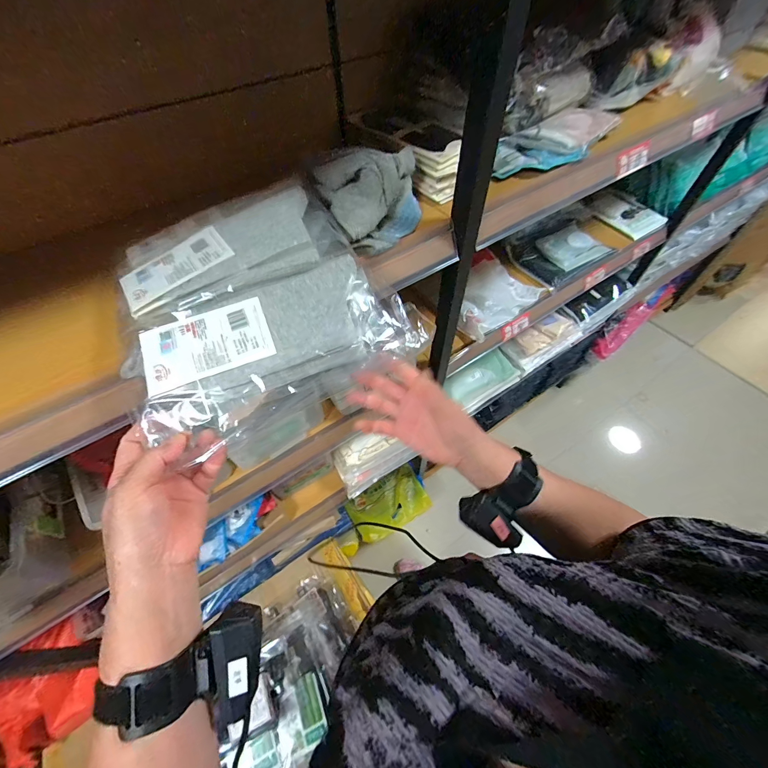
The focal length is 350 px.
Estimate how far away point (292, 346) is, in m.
0.314
